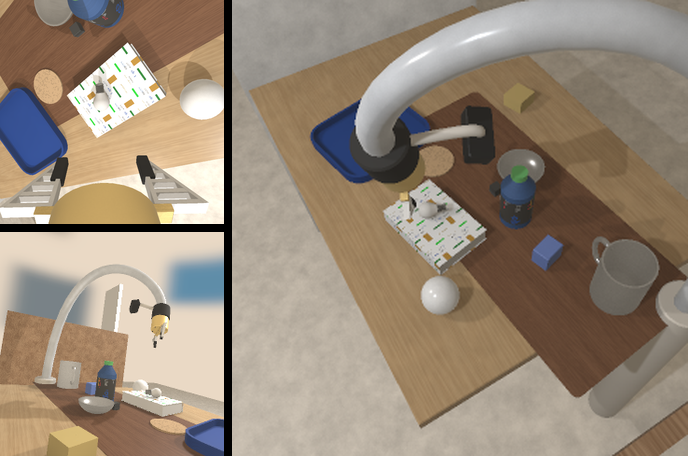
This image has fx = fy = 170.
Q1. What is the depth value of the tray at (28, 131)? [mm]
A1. 498 mm, roughly.

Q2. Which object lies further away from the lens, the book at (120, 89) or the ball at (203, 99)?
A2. My answer is the book.

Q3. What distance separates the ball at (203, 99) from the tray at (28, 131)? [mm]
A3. Somewhere around 452 mm.

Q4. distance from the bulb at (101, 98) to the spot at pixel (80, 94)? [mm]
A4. I'd say 66 mm.

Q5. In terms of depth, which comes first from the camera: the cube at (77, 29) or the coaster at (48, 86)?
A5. The cube, it seems.

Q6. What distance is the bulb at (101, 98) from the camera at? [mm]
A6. Looks like 329 mm.

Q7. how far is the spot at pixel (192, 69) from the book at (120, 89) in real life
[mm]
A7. About 132 mm.

